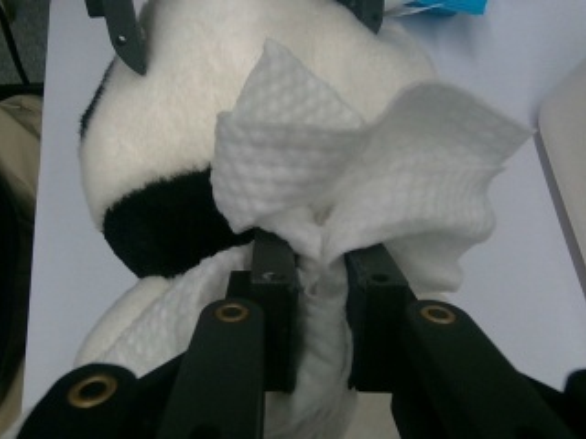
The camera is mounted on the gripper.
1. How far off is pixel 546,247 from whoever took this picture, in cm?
24.8cm
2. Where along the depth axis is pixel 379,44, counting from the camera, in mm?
122mm
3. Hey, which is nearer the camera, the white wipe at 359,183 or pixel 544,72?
the white wipe at 359,183
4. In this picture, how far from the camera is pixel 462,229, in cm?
10.0cm
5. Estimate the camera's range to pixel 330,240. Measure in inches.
3.5in
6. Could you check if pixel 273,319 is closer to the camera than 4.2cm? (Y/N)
N
